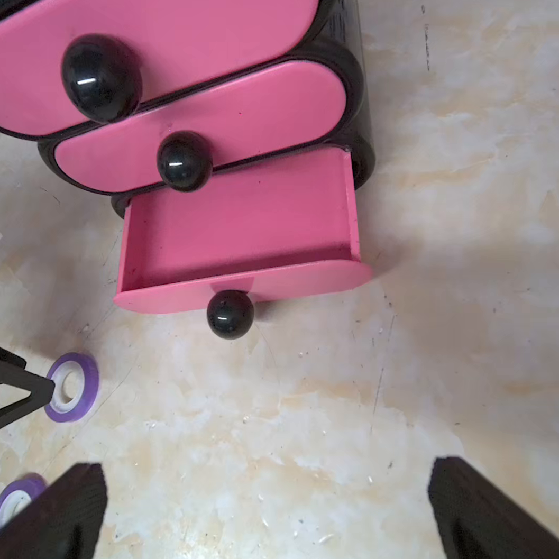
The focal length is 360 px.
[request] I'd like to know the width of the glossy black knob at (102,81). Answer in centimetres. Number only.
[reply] 3.0
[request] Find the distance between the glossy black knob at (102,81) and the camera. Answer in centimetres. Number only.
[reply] 14.4
